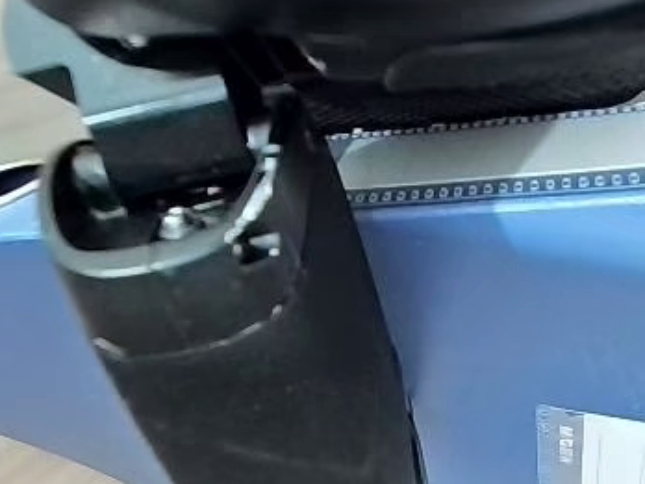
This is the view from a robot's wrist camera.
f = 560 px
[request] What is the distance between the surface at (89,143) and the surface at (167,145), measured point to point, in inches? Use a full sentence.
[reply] distance from the surface at (89,143) to the surface at (167,145) is roughly 0.5 inches
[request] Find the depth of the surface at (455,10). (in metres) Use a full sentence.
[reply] The surface at (455,10) appears at a camera distance of 0.055 metres.
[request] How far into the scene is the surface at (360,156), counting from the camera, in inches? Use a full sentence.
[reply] The depth of the surface at (360,156) is 3.3 inches.
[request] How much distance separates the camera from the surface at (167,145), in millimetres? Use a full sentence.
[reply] The surface at (167,145) has a depth from the camera of 63 millimetres.
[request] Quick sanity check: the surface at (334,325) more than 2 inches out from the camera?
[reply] Yes
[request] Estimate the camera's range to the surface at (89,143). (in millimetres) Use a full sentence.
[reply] The surface at (89,143) has a depth from the camera of 70 millimetres.
